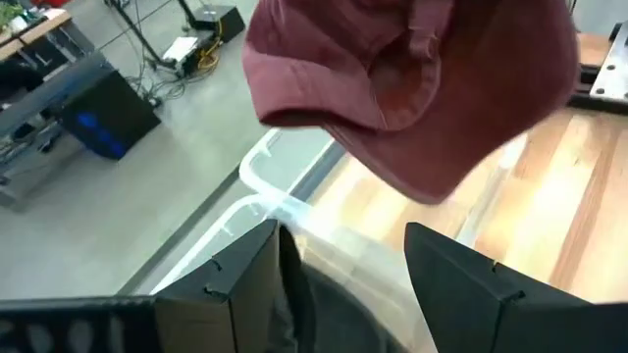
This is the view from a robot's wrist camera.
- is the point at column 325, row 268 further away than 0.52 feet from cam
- yes
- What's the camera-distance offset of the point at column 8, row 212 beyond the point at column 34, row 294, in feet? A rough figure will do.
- The gap is 2 feet.
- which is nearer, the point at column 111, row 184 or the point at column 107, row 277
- The point at column 107, row 277 is the nearer one.
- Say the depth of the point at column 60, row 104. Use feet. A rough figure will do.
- I'd estimate 7 feet.
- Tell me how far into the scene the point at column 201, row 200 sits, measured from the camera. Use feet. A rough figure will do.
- Around 6 feet.
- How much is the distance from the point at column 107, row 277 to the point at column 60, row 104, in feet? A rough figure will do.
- roughly 4 feet
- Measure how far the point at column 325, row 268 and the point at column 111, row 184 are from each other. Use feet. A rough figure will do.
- Around 8 feet, point to point.
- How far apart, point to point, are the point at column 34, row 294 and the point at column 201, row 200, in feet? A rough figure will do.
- Estimated: 3 feet.
